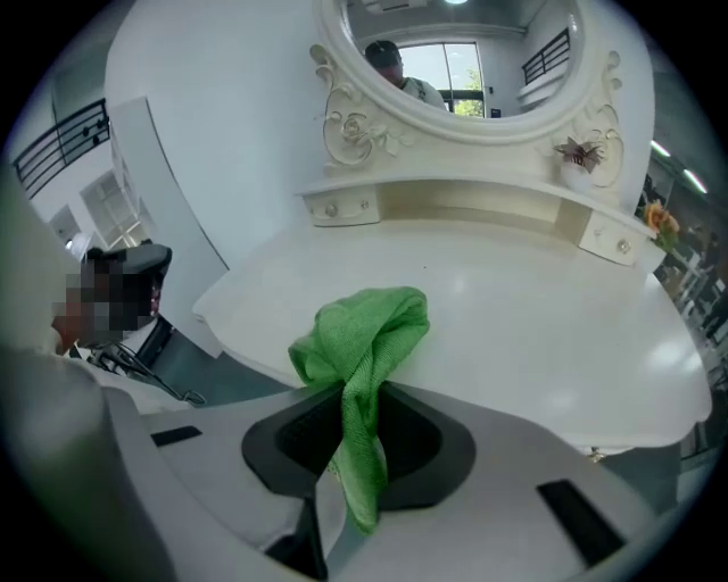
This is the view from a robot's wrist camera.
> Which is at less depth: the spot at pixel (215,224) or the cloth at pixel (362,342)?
cloth at pixel (362,342)
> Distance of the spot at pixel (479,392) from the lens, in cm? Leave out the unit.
10.3
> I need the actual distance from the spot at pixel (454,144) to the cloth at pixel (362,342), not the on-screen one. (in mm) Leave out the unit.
396
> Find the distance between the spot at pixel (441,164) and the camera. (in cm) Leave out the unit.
28.7
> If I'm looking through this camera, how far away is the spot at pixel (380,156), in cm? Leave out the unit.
31.9
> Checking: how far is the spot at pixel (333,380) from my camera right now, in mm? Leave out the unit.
102
